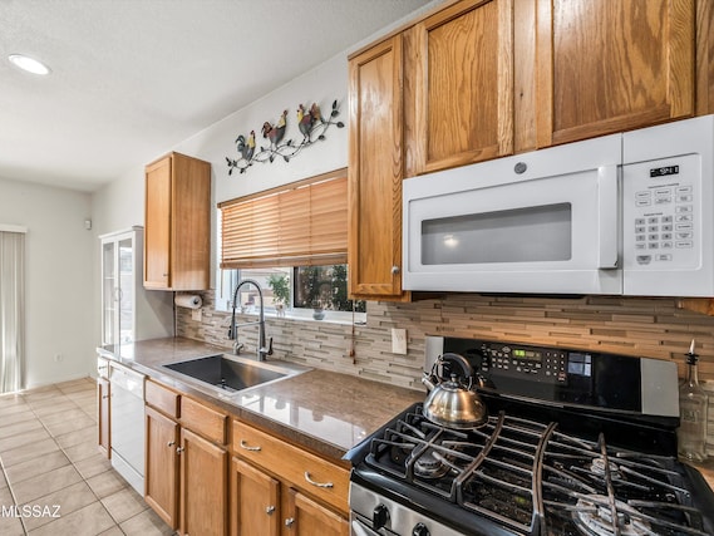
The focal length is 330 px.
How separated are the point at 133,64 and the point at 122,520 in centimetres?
268

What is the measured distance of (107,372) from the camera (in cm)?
234

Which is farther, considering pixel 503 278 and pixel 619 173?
pixel 503 278

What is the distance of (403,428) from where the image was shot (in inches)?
43.2

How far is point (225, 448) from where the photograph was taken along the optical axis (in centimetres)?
143

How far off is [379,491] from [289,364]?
3.93 ft

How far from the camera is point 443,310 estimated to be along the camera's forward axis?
1.45m

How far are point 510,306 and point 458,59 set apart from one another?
2.93 ft

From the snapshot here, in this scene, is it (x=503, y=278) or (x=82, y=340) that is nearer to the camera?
(x=503, y=278)

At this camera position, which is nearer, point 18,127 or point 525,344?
point 525,344

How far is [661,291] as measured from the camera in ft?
2.52

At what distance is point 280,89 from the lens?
2.21 m

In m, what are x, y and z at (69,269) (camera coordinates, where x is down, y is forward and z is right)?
(0.02, 4.53, -3.94)

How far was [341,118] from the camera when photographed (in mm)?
1851

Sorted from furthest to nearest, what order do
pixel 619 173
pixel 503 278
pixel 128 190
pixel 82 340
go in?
pixel 82 340, pixel 128 190, pixel 503 278, pixel 619 173

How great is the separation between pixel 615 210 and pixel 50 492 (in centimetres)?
341

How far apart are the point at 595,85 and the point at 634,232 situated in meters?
0.40

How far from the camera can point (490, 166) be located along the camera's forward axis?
1010mm

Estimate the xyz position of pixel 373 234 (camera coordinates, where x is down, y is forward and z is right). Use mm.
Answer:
(-133, 1329, 63)

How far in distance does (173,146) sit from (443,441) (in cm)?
340

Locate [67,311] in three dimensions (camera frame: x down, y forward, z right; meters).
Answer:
(0.60, 4.50, -3.95)

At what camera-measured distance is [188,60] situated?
74.8 inches

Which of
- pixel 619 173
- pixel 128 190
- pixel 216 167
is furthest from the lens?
pixel 128 190
